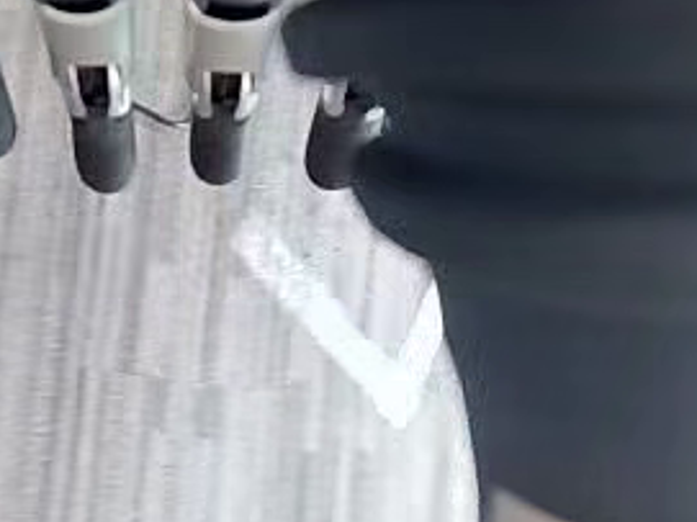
[request] How far does the camera sit from the spot at (343, 289) in inches? No need to be exact.
[reply] 44
[request] What's the depth to the spot at (559, 384) in inches? No need to be exact.
[reply] 3
[request] What's the camera depth reading for the spot at (304, 286) in inches? No need to be exact.
[reply] 41
[request] Please tell me the depth of the spot at (338, 42) as seen from the camera. I need it in inches. No need to be exact.
[reply] 3
[request] Estimate depth: the spot at (384, 140). I need it in inches. No need to be exact.
[reply] 3
